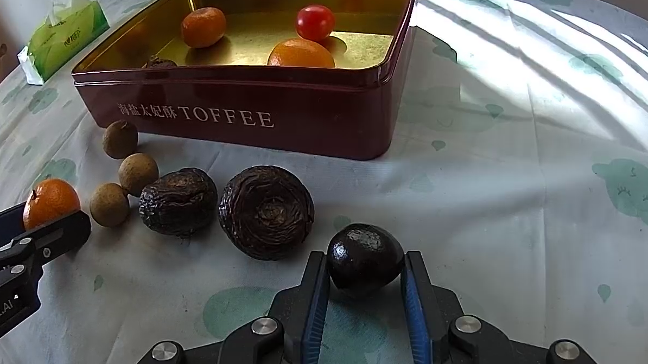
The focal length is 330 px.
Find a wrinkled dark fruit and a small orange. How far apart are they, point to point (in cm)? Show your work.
Wrinkled dark fruit: pixel (265, 206), depth: about 12.3 cm
Small orange: pixel (292, 52), depth: about 18.2 cm
Offset in the image plane: about 8.4 cm
Depth offset = 18.2 - 12.3 = 5.9 cm
Straight-line distance = sqrt(offset in the image plane^2 + depth offset^2) = sqrt(8.4^2 + 5.9^2) = 10.3 cm
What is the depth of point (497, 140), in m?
0.17
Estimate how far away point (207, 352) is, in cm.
6.9
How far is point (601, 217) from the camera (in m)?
0.14
